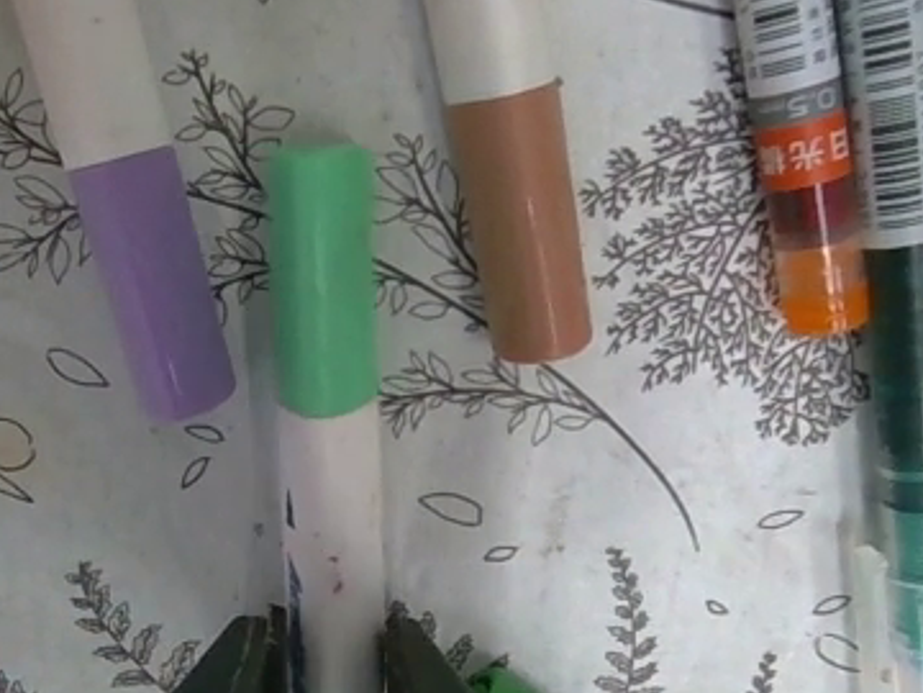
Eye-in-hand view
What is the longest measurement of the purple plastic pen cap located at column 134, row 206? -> 3.0 cm
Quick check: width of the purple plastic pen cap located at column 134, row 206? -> 1.1 cm
